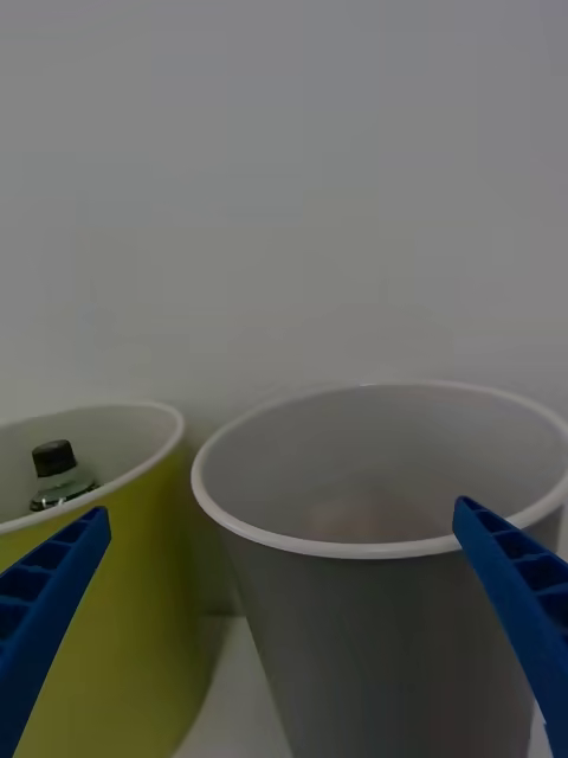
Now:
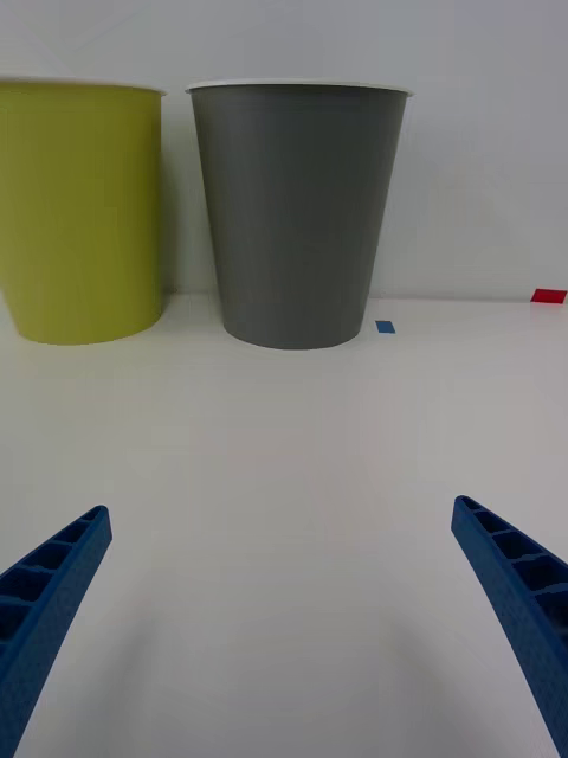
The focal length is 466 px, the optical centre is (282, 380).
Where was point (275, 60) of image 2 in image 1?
[341, 350]
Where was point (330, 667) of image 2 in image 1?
out of view
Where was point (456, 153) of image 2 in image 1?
out of view
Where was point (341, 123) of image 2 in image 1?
[461, 593]
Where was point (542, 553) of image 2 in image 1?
on the gripper
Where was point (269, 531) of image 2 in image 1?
out of view
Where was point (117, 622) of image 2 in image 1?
out of view
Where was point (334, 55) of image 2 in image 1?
[427, 333]
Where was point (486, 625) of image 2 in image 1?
out of view
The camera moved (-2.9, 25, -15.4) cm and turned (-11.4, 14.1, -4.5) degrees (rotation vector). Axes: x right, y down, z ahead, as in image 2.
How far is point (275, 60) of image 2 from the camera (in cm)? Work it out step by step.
In image 1: (341, 350)
Lens distortion: small
With the camera's turn undone = (341, 350) rotated by (11.4, -14.1, 4.5) degrees = (232, 254)
Shift in y = 254 - 60 = 194 px
Pixels from centre = 254 - 380 = -126 px
Depth = (focal length × move down - pixels from centre × move ahead) / shift = (466 × 25 - (-126) × (-15.4)) / 194 = (11650 - 1940.4) / 194 = 9709.6 / 194 = 50.0 cm
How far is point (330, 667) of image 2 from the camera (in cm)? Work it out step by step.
In image 1: out of view, so can't triangulate
Estimated depth ≈ 18.9 cm
